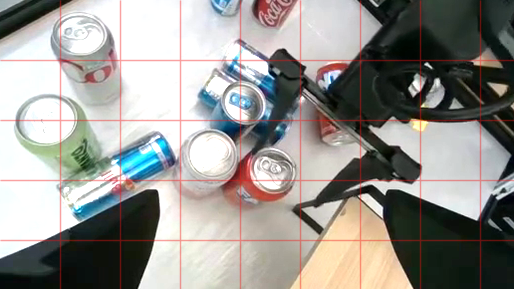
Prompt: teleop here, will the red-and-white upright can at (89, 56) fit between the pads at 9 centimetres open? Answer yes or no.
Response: yes

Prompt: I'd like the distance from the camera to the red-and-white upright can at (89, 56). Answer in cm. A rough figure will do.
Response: approximately 34 centimetres

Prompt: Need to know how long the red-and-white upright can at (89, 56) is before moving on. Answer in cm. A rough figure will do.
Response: approximately 12 centimetres

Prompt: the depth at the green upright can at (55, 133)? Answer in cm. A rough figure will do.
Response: approximately 31 centimetres

